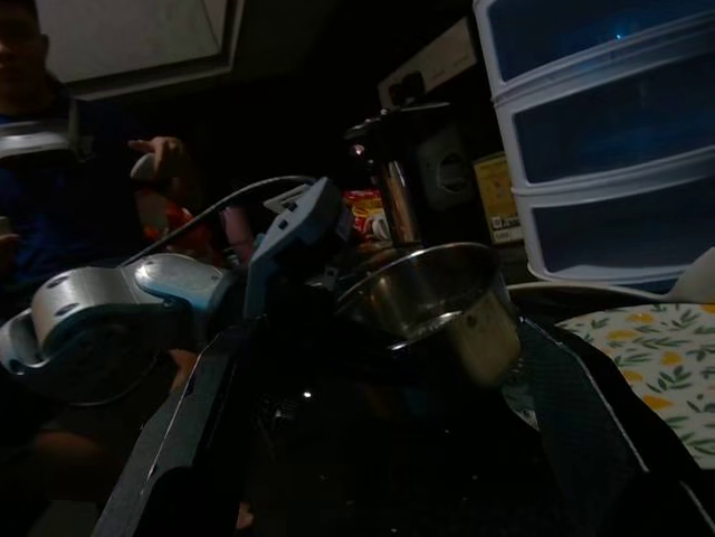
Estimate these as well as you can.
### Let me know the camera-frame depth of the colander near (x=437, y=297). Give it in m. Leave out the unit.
0.39

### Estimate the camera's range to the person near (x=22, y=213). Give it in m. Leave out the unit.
0.95

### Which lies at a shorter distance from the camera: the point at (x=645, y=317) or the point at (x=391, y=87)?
point at (x=645, y=317)

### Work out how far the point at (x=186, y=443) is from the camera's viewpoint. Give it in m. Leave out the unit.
0.07

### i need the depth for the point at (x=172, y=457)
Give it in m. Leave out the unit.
0.07

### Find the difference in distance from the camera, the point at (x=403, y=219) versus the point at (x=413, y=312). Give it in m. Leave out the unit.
0.37

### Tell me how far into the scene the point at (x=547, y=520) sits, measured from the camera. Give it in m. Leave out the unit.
0.21

